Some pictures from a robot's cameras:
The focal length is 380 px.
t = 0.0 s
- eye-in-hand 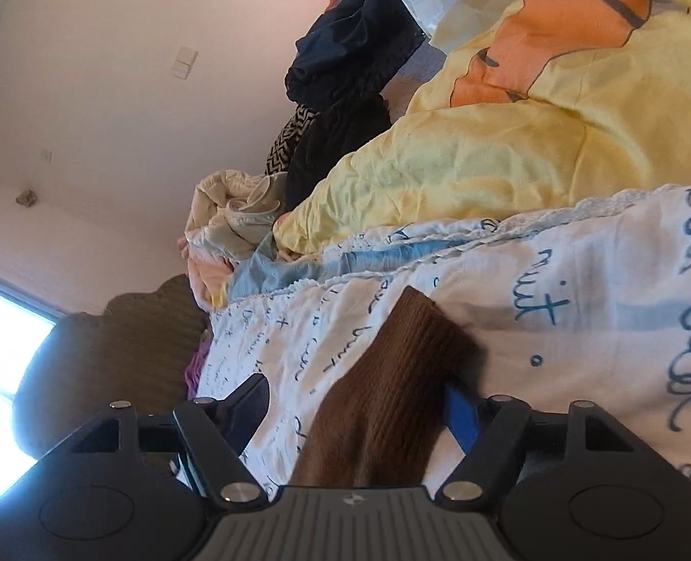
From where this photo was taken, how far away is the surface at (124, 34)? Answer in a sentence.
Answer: Along the camera's viewing axis, the surface at (124, 34) is 1.43 meters out.
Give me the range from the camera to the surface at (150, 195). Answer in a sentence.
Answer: Seen from the camera, the surface at (150, 195) lies at a depth of 2.01 meters.
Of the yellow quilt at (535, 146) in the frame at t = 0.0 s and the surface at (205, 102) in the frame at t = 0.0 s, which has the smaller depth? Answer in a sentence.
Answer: Looking at the yellow quilt at (535, 146) in the frame at t = 0.0 s and the surface at (205, 102) in the frame at t = 0.0 s, what sits nearer the lens is the yellow quilt at (535, 146) in the frame at t = 0.0 s.
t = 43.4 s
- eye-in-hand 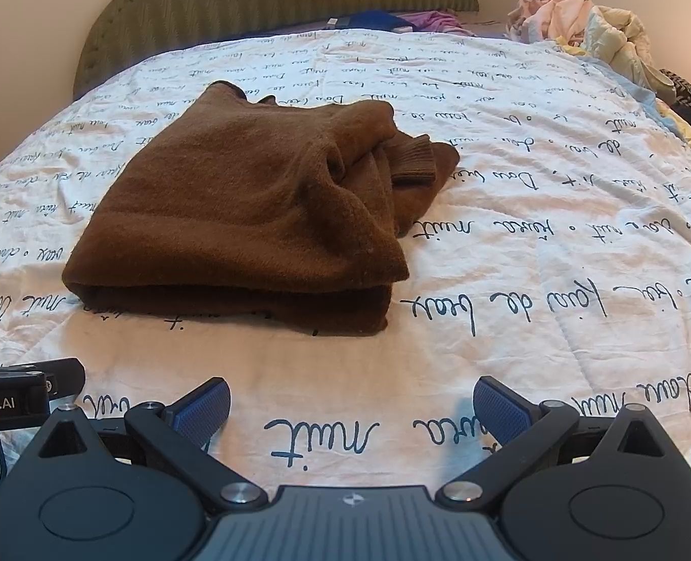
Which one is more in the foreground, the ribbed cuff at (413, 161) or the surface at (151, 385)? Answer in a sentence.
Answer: Of the surface at (151, 385) and the ribbed cuff at (413, 161), the one nearer the lens is the surface at (151, 385).
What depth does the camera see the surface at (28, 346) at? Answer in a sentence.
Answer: The surface at (28, 346) has a depth from the camera of 0.18 meters.
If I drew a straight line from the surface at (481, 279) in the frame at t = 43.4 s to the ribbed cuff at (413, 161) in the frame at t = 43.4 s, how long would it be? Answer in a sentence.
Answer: The Euclidean distance from the surface at (481, 279) in the frame at t = 43.4 s to the ribbed cuff at (413, 161) in the frame at t = 43.4 s measures 0.10 meters.
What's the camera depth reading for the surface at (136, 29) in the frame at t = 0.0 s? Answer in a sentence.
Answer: The photo places the surface at (136, 29) in the frame at t = 0.0 s at a depth of 1.43 meters.
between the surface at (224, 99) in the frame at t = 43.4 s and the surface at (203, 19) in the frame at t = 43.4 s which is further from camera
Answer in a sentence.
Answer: Of the pair the surface at (224, 99) in the frame at t = 43.4 s and the surface at (203, 19) in the frame at t = 43.4 s, the one farther out is the surface at (203, 19) in the frame at t = 43.4 s.
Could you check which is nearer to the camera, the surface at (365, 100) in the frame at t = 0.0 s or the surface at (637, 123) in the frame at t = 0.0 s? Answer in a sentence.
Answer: For the surface at (365, 100) in the frame at t = 0.0 s versus the surface at (637, 123) in the frame at t = 0.0 s, closer to the camera is the surface at (637, 123) in the frame at t = 0.0 s.
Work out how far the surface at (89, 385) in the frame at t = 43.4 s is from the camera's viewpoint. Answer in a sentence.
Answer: The surface at (89, 385) in the frame at t = 43.4 s lies at roughly 0.16 meters from the camera.
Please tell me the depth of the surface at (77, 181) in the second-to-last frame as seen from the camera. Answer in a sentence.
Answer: The range from the camera to the surface at (77, 181) in the second-to-last frame is 1.88 meters.
